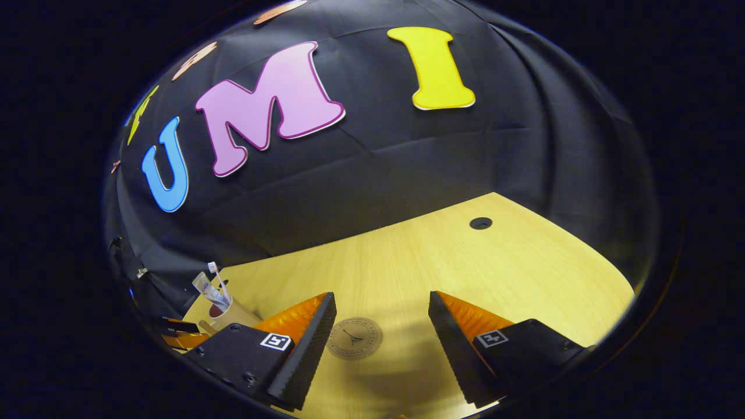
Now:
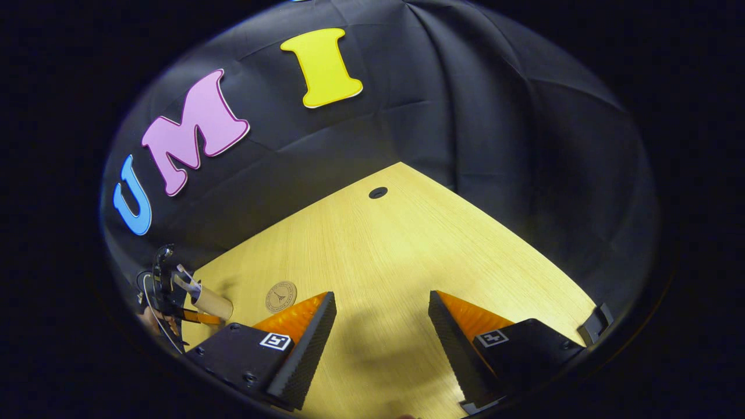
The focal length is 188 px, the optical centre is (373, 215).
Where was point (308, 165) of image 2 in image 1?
[405, 177]
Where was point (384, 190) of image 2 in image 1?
[488, 221]
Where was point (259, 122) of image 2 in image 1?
[356, 112]
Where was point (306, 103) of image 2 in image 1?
[416, 103]
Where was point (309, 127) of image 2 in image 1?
[414, 131]
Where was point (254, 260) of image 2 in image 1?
[311, 278]
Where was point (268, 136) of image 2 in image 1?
[365, 130]
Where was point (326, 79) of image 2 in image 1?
[439, 81]
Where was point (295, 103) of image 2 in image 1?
[402, 99]
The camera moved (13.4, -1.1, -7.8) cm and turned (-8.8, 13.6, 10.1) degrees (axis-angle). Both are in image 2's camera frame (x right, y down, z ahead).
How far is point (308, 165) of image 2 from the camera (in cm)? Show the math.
Same point in image 1: (405, 177)
Lens distortion: too large to triangulate
Depth ~ 50.0 cm
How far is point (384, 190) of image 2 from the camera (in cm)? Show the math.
Same point in image 1: (488, 221)
Lens distortion: too large to triangulate
Depth ~ 49.9 cm
